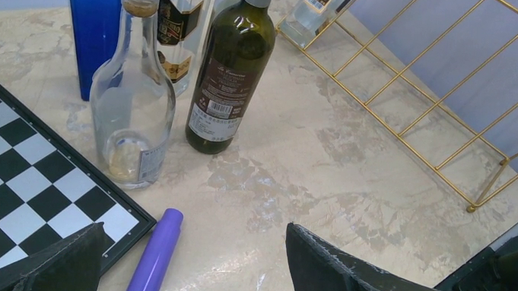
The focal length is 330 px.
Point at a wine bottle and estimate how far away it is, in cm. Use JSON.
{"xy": [239, 42], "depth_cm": 34.0}
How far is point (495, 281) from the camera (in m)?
0.467
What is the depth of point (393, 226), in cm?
50.0
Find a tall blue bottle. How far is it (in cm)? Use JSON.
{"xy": [101, 8], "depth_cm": 38.0}
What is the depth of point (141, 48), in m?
0.289
